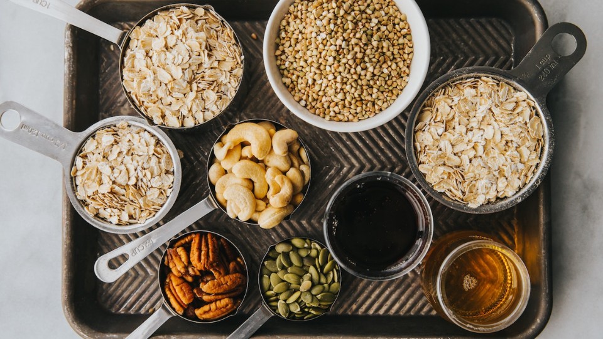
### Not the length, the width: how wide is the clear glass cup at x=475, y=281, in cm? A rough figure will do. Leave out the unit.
6

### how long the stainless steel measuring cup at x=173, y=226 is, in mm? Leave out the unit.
157

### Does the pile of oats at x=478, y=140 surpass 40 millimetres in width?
Yep.

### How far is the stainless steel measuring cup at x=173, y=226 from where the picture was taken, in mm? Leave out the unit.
361

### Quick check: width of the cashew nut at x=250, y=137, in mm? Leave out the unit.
18

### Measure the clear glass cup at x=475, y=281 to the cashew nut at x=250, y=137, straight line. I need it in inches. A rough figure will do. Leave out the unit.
7

